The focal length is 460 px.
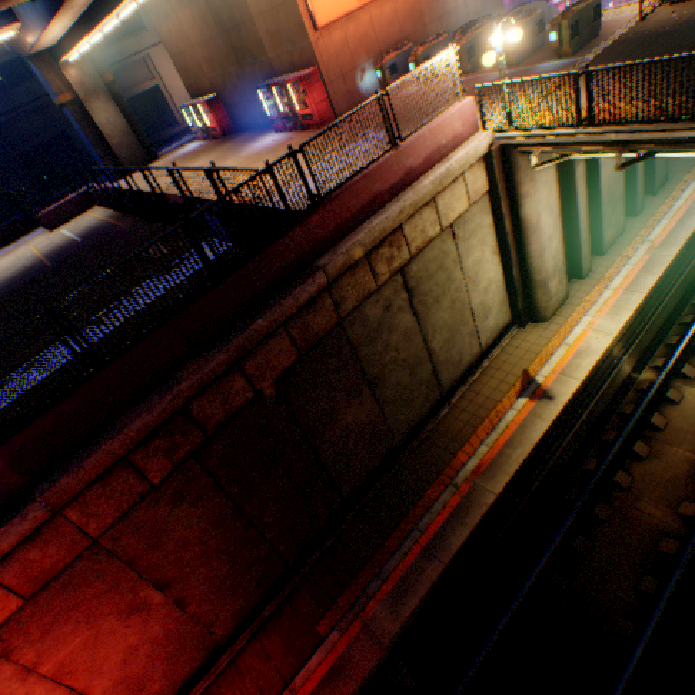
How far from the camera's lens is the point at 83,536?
7570 mm

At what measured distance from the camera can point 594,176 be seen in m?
14.3

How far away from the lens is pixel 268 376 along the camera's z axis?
9.09 m

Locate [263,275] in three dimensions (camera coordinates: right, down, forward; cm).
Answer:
(-161, -140, 853)

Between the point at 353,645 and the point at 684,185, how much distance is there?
18.9 m

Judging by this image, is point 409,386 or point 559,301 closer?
point 409,386

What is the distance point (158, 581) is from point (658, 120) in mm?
12901

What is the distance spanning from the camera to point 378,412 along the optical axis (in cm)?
1180

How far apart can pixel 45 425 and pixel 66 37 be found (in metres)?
20.3

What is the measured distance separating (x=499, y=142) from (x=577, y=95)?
2069 mm

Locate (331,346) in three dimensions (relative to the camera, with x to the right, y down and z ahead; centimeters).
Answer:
(-39, -5, 1002)

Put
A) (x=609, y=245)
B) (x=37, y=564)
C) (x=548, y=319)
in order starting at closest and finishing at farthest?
1. (x=37, y=564)
2. (x=548, y=319)
3. (x=609, y=245)

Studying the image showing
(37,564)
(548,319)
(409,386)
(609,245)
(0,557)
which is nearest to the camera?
(0,557)

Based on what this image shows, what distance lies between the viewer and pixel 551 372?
13279mm

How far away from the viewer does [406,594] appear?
10.4 metres

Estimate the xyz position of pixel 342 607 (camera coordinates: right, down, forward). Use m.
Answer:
(-0.16, 5.65, 10.56)

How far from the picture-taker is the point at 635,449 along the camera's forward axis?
39.8 feet

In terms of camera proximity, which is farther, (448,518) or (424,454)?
(424,454)

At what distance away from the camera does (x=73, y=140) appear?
34.4 meters

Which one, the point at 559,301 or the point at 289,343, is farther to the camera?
the point at 559,301

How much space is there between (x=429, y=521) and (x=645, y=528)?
15.4 ft

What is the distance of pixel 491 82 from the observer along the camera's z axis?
14315 millimetres

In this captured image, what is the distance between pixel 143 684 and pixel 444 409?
9338mm
